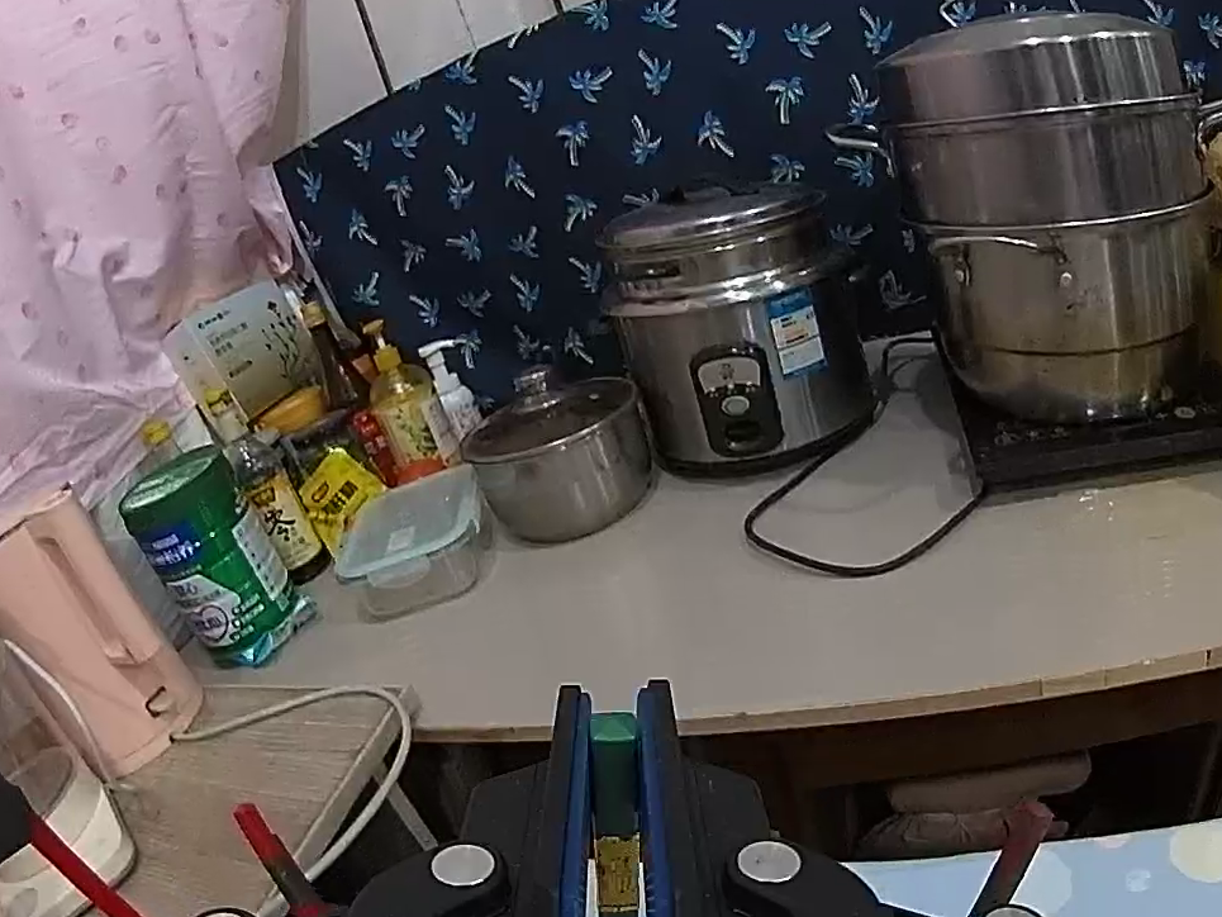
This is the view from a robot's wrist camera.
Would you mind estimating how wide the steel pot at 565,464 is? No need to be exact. Roughly 0.18 m.
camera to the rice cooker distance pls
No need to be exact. Roughly 0.68 m.
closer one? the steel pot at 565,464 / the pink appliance The pink appliance.
